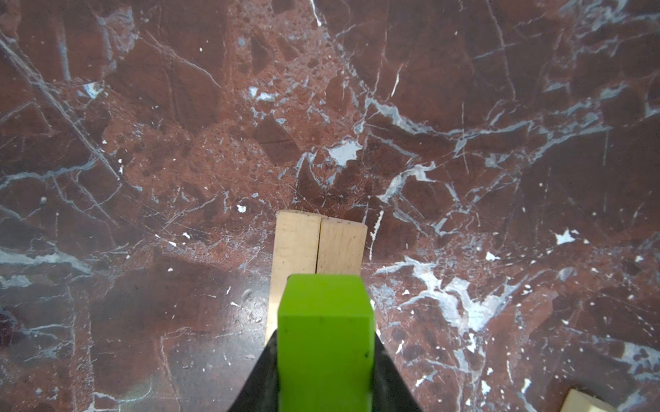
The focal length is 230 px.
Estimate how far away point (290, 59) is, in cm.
15.2
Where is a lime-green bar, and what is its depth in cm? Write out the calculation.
Pixel: (326, 312)
Edge pixels: (277, 343), (374, 343)
Span in the image = 374 − 277 = 97 px
Real span ≈ 2.9 cm
Depth = focal length × real span ÷ span in the image = 230 × 2.9 ÷ 97 = 6.9 cm
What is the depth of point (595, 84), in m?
0.15
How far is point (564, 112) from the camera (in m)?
0.15
